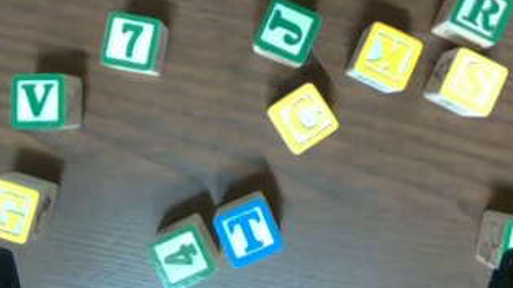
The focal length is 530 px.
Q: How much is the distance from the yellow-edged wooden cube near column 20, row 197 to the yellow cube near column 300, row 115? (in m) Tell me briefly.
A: 0.160m
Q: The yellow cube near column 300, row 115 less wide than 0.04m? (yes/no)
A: Yes.
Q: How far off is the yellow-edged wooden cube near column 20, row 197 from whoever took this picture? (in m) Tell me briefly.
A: Roughly 0.291m.
